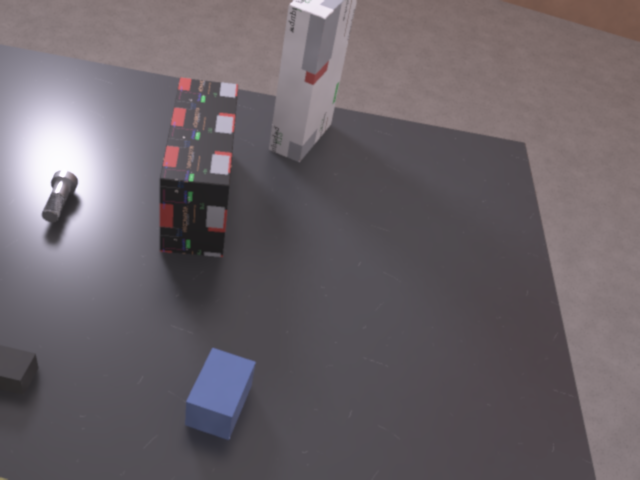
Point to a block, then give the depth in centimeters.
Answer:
[219,393], 52.7 centimeters

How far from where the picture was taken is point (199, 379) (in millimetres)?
533

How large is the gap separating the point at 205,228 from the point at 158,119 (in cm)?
22.3

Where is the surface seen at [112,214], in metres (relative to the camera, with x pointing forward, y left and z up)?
(0.688, 0.204, 0.025)

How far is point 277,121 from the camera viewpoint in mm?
768

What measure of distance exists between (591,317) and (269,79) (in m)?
1.31

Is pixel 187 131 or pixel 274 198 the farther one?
pixel 274 198

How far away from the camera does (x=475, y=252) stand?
734 millimetres

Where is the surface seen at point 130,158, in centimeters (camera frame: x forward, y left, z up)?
(75.0, 20.4, 8.8)

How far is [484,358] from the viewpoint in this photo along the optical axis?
0.64 m

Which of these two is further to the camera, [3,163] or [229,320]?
[3,163]

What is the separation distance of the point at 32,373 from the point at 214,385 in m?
0.14

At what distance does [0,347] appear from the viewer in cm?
54.1

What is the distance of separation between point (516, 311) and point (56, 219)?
45.0 centimetres

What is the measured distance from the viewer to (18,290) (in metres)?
0.60

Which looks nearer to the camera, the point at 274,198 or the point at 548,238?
the point at 274,198

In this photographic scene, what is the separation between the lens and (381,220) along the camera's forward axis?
0.74 metres

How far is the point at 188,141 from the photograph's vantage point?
640 mm

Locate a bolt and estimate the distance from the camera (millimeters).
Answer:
(59, 194), 669 millimeters
